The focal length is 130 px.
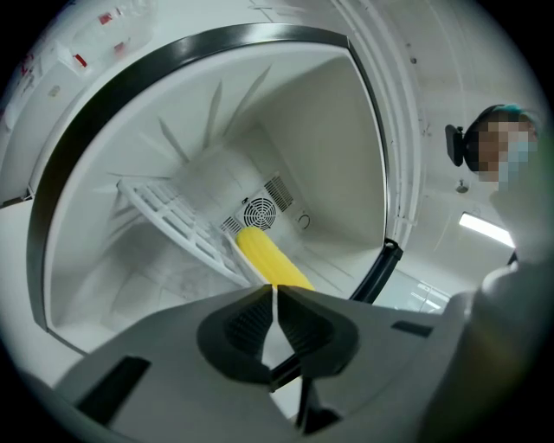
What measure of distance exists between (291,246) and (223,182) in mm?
259

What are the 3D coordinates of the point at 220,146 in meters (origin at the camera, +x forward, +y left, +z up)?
(0.217, 0.108, 0.142)

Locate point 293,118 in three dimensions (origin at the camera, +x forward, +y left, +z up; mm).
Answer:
(184, -28, 172)

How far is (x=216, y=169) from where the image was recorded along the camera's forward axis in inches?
9.05

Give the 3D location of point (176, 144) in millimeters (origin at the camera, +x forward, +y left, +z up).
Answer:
(85, 86, 66)

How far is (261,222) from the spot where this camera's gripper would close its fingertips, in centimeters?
20.8

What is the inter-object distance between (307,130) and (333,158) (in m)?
0.065

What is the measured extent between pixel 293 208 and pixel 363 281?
0.818 feet

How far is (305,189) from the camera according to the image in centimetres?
32.8

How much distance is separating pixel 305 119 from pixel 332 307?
237 mm

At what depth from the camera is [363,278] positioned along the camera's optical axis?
0.246 meters

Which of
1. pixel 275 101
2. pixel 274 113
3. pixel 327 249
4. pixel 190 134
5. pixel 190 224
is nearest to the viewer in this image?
pixel 190 134

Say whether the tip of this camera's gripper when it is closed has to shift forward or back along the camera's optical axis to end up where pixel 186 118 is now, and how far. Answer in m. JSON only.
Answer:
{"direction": "back", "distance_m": 0.047}

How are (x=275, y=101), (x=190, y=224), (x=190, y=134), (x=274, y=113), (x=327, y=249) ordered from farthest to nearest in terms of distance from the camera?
(x=327, y=249) → (x=274, y=113) → (x=275, y=101) → (x=190, y=224) → (x=190, y=134)

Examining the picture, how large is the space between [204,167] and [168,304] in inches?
10.52

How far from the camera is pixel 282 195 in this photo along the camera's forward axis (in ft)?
1.054

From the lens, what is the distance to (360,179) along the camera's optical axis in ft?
0.622

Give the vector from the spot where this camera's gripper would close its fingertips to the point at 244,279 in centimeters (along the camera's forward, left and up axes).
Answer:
(2.7, 4.4, -1.1)

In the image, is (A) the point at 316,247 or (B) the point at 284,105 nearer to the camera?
(B) the point at 284,105

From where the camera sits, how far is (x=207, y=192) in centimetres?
23.4

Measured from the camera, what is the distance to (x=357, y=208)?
9.54 inches

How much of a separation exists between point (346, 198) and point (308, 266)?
0.199m

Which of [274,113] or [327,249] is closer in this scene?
[274,113]

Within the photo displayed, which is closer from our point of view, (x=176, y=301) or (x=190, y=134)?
(x=190, y=134)

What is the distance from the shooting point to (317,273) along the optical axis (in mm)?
309

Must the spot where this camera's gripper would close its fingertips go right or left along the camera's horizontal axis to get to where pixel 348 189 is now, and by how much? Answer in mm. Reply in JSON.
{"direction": "right", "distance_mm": 126}

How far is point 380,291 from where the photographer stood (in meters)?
0.227
